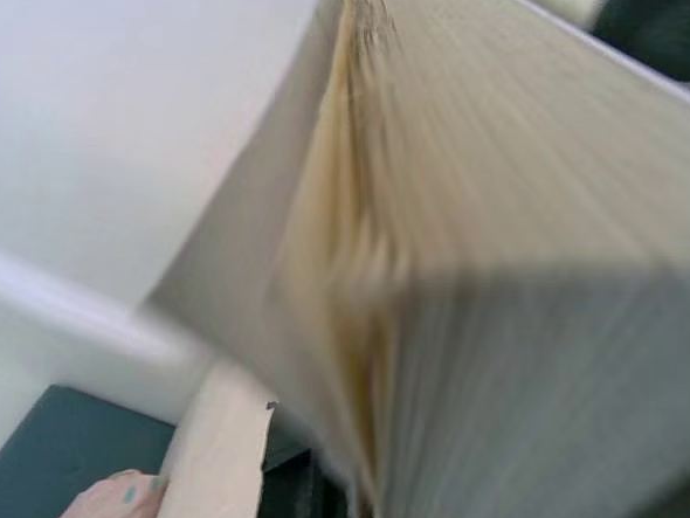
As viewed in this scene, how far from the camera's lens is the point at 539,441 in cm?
8.5

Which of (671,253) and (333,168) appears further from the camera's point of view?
(333,168)

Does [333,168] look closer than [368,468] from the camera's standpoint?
No

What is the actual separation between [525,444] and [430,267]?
36 millimetres

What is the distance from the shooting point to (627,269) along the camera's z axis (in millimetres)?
83

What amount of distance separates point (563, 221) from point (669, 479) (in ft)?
0.17

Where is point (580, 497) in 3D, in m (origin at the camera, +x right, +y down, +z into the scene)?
(0.044, 0.045, 0.088)

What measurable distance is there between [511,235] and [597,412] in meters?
0.04

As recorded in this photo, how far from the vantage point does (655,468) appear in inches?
3.39

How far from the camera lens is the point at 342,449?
0.301 feet

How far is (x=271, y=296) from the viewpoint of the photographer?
0.12m

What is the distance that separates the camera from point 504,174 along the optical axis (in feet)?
0.35

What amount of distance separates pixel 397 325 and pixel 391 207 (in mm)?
28

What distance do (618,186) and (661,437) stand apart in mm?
51

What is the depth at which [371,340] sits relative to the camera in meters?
0.08

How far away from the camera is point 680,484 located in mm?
85

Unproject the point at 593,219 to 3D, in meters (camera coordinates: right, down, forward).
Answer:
(0.049, -0.008, 0.094)

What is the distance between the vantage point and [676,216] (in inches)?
3.72

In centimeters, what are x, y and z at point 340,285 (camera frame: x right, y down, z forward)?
(-0.1, 0.5, 8.9)

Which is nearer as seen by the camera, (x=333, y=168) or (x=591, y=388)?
(x=591, y=388)

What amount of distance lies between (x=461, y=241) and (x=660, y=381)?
4.3cm
